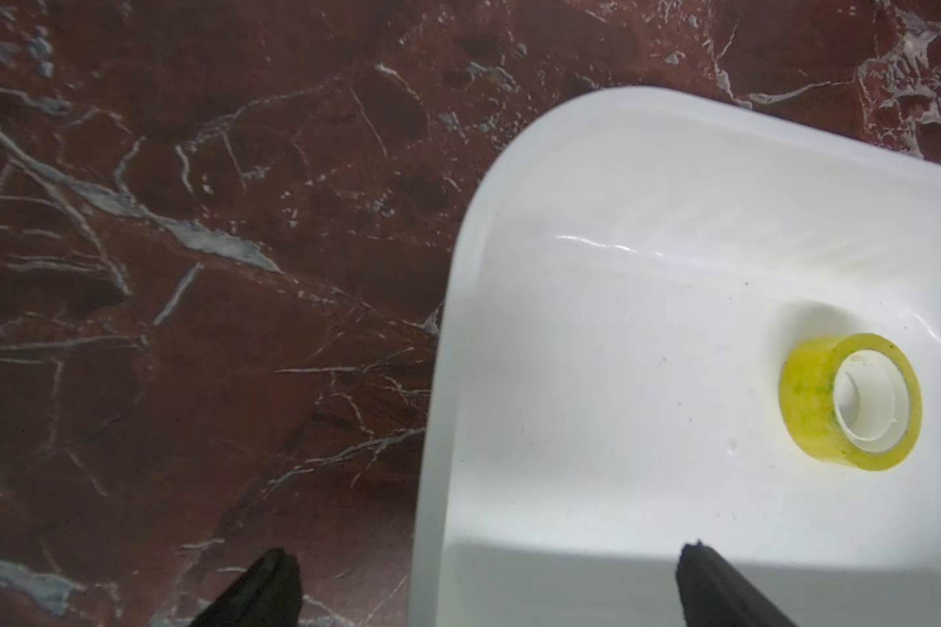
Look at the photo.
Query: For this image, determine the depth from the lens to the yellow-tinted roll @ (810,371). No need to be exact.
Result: ~17 cm
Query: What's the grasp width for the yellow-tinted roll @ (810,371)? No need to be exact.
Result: ~5 cm
